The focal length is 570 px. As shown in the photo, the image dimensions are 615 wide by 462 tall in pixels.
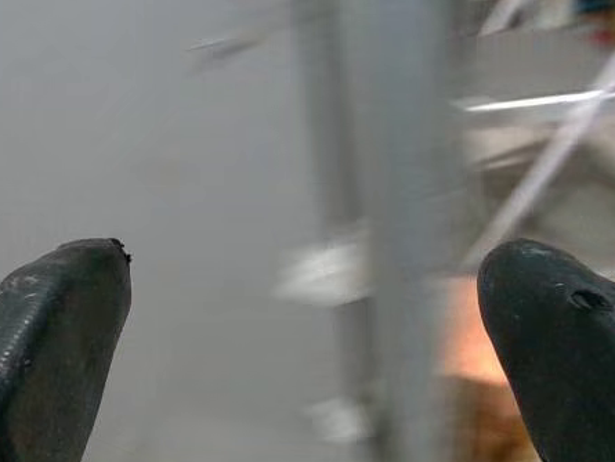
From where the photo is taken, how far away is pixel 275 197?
280mm

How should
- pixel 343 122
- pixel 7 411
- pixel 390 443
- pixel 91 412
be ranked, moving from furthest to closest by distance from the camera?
pixel 390 443
pixel 343 122
pixel 91 412
pixel 7 411

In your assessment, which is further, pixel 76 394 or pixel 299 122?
pixel 299 122

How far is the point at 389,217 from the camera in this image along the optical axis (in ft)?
0.896

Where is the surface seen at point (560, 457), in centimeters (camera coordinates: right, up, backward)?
(3.5, -3.1, -7.9)

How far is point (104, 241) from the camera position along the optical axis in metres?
0.099

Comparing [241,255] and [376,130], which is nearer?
[376,130]

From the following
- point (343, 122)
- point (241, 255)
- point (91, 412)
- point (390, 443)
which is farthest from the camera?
point (390, 443)

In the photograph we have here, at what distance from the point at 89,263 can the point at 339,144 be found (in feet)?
0.592

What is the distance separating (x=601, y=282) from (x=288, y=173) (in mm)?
196

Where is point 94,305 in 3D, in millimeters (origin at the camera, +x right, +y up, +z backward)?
(-32, -11, -82)

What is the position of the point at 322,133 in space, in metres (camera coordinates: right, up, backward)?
(0.006, 0.043, -0.251)

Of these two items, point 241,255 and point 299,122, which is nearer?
point 299,122

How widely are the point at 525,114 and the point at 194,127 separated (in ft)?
2.644

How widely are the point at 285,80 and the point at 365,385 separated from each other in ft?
0.656

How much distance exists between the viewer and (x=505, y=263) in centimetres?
9.7

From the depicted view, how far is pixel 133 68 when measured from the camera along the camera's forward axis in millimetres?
261

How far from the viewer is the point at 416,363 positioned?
0.329 meters

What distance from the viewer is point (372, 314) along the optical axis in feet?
1.030

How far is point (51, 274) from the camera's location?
7.5 centimetres

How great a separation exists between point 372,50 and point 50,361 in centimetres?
19.1

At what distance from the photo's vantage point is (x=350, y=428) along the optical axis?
383mm
